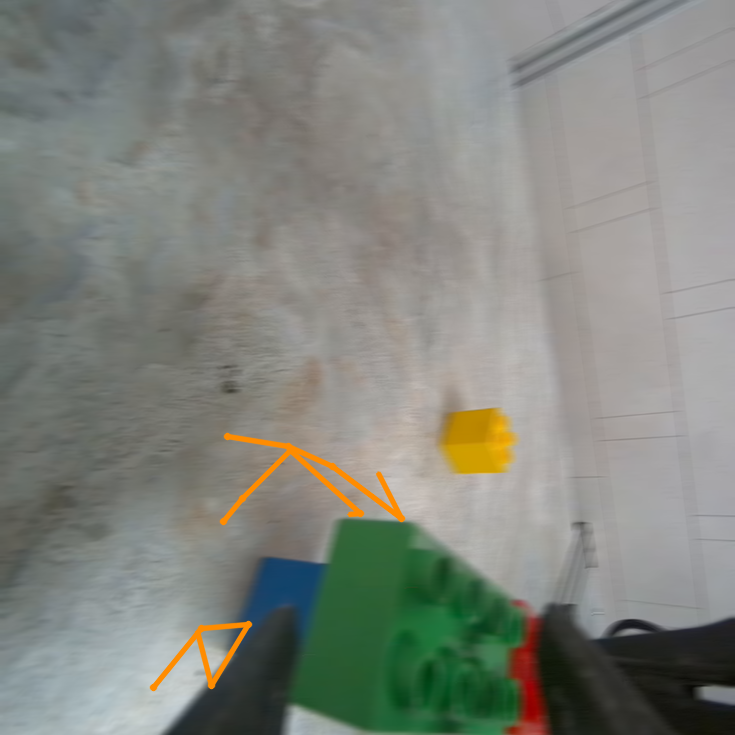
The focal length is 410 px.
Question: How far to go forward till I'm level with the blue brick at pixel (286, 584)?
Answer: approximately 36 mm

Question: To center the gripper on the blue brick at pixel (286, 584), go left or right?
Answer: left

